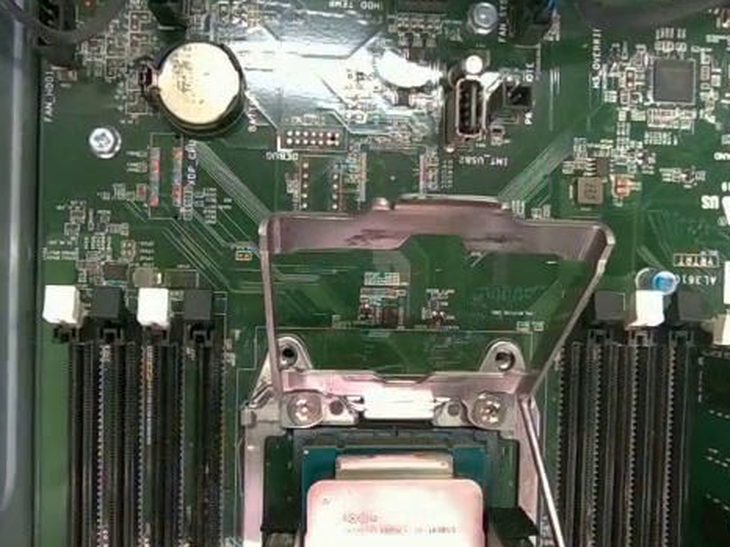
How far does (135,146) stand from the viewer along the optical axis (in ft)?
0.513

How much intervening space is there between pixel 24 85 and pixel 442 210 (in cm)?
10.8

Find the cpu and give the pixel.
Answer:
(395, 543)

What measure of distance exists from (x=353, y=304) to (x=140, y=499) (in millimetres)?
73

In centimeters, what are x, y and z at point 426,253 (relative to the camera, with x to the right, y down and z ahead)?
(1.6, -0.5, 16.1)

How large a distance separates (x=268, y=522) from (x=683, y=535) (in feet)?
0.355

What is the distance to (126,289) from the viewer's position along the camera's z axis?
0.156 m

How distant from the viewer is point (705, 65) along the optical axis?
0.167 metres

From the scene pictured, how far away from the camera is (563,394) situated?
162 millimetres

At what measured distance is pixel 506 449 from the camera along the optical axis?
6.29 inches

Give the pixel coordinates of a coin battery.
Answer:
(199, 82)

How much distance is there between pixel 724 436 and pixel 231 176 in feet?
0.449

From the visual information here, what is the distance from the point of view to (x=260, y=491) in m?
0.156

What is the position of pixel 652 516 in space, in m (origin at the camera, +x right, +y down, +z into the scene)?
(0.076, 0.064, 0.161)

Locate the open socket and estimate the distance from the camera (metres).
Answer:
[279,481], 0.156 metres

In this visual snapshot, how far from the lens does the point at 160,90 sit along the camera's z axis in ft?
0.498

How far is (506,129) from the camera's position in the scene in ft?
0.537
